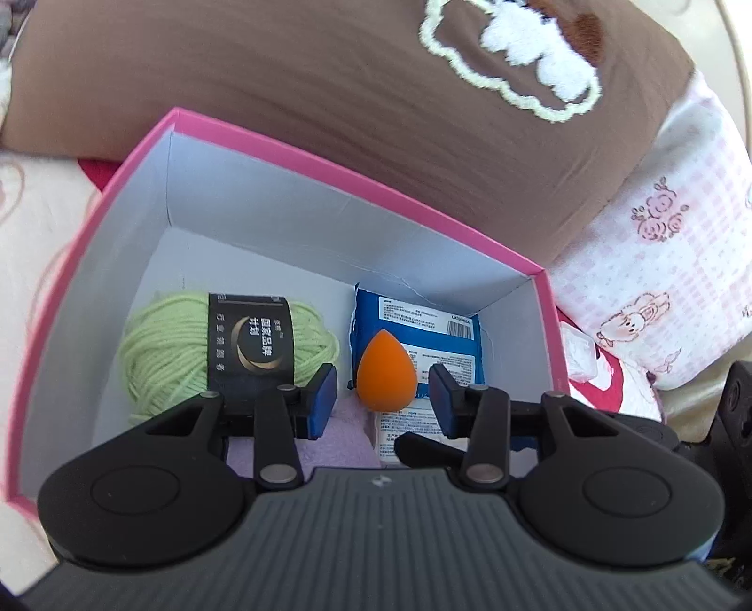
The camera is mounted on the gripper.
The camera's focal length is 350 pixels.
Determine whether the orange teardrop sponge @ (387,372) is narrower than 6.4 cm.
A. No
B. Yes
B
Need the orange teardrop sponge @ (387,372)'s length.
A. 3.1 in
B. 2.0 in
B
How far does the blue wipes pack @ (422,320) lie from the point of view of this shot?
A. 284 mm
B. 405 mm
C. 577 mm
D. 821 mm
A
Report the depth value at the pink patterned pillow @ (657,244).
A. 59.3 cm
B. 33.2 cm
B
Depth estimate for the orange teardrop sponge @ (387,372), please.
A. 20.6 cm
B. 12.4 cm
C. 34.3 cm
A
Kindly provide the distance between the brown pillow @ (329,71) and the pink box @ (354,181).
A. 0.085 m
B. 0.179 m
A
